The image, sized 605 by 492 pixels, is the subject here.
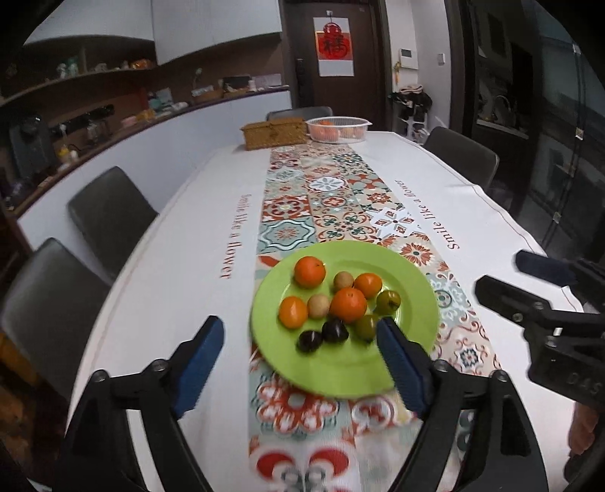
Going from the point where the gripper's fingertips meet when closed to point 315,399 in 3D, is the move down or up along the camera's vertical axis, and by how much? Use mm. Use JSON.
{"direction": "down", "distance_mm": 103}

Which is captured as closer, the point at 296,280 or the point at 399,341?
the point at 399,341

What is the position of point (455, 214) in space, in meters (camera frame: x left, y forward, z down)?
(-0.327, 0.402, -0.090)

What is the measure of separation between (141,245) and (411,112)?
211.5 centimetres

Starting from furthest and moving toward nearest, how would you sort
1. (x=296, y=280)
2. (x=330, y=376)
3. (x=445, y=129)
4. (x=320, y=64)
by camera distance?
(x=320, y=64)
(x=445, y=129)
(x=296, y=280)
(x=330, y=376)

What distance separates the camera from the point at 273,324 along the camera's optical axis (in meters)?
0.249

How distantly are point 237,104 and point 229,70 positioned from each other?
43.8 centimetres

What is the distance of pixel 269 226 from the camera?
16.67 inches

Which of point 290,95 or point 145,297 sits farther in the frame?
point 290,95

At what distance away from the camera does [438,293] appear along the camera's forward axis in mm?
268

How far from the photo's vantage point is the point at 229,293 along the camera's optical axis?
0.312 meters

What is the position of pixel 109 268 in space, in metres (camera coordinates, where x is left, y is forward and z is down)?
(0.719, 0.663, 0.043)

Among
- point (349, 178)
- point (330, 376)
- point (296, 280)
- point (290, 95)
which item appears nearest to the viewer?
point (330, 376)

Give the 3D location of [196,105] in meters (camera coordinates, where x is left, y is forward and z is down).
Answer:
(0.829, 1.448, -1.218)

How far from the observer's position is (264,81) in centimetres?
153.0

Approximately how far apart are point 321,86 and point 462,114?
1302 millimetres

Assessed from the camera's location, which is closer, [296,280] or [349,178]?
[296,280]

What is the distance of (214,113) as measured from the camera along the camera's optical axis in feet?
4.906

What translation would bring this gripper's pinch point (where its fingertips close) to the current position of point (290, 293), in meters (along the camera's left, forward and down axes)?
(0.011, 0.156, 0.010)

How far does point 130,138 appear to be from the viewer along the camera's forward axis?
0.892 m

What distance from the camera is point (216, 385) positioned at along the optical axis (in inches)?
8.38

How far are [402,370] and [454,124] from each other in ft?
6.581

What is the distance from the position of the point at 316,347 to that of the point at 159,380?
0.175 metres

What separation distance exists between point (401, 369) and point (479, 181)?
26.62 inches

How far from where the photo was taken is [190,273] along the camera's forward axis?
0.351 meters

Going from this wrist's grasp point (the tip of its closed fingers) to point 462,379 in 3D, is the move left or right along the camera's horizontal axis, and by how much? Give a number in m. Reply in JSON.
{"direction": "right", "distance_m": 0.062}

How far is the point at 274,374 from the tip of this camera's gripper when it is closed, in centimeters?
12.8
